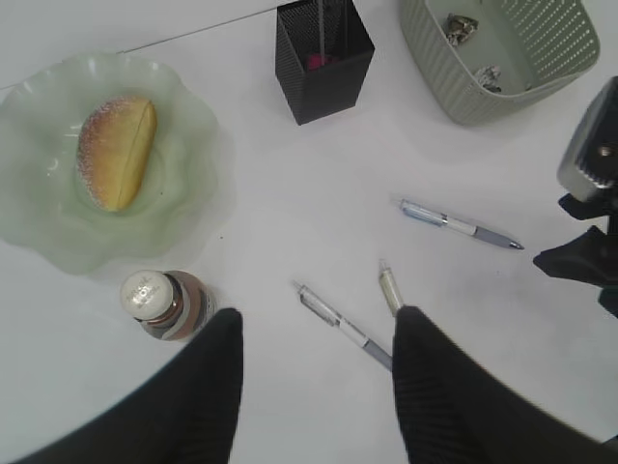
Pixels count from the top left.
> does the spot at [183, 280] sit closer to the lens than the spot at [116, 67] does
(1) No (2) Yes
2
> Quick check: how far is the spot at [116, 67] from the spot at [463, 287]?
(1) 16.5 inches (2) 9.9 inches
1
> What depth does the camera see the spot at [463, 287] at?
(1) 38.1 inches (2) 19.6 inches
2
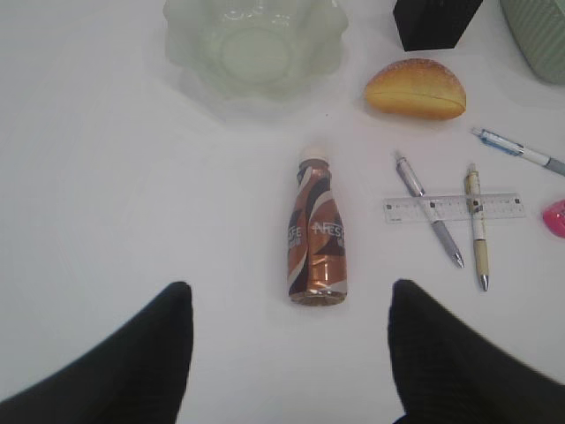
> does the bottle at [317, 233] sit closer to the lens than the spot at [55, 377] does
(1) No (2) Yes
1
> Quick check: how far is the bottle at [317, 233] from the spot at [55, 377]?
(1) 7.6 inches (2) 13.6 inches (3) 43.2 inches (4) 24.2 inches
2
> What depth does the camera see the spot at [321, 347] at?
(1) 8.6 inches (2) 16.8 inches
2
